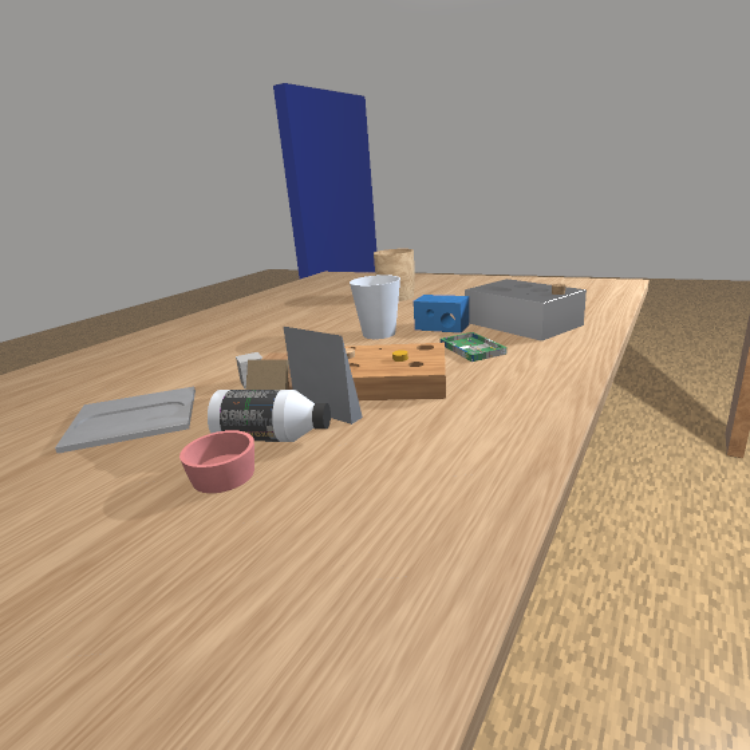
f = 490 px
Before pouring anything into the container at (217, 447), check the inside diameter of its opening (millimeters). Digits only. 65
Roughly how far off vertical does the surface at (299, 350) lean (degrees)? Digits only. 0
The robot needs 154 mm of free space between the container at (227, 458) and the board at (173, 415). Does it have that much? No.
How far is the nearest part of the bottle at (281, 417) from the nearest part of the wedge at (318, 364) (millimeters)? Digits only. 29
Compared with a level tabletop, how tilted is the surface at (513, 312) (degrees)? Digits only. 90
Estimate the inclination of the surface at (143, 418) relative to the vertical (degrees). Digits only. 86
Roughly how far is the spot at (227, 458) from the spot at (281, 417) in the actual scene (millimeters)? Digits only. 74
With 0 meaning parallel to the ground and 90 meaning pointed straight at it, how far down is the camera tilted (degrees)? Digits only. 22
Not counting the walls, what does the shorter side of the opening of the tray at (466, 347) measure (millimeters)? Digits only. 58
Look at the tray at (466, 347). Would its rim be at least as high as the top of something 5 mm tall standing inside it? Yes.
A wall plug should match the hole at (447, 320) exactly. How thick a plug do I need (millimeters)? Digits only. 29
